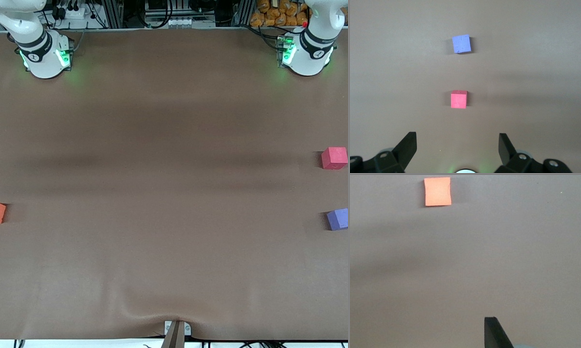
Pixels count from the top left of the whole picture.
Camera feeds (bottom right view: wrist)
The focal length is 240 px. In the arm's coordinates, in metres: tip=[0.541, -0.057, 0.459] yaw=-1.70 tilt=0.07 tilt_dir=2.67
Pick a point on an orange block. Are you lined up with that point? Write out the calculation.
Orange block: pixel (438, 192)
Spot straight below the gripper: (428, 224)
Gap right in the picture ≈ 0.025 m
Gap up in the picture ≈ 0.083 m
Picture right, in the arm's axes = (cos(yaw), sin(yaw)) = (cos(-1.70), sin(-1.70)) = (-0.129, -0.992)
Picture up, in the arm's axes = (-sin(yaw), cos(yaw)) = (0.992, -0.129)
Move = gap right × picture right + gap up × picture up = 0.025 × (-0.129, -0.992) + 0.083 × (0.992, -0.129) = (0.079, -0.036) m
New position = tip + move = (0.541, -0.057) + (0.079, -0.036) = (0.620, -0.093) m
Length of the move = √(0.079² + (-0.036)²) = 0.087 m
Lined up (within 0.02 m)? 0.087 ≥ 0.02, so no
